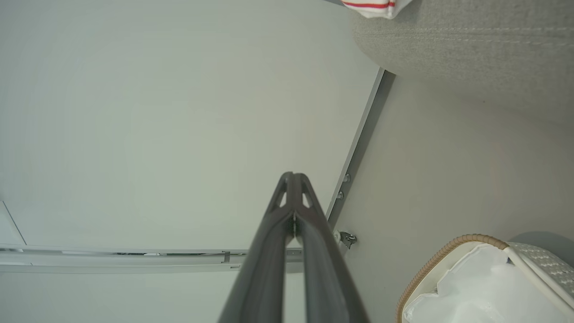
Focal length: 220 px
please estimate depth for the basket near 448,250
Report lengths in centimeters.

37 centimeters

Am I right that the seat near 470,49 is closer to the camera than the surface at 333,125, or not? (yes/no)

yes

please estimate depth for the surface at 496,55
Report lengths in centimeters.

16 centimeters

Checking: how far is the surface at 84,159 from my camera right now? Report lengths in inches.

26 inches

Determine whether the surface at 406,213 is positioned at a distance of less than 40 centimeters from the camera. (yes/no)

no

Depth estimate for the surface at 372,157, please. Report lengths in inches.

33 inches

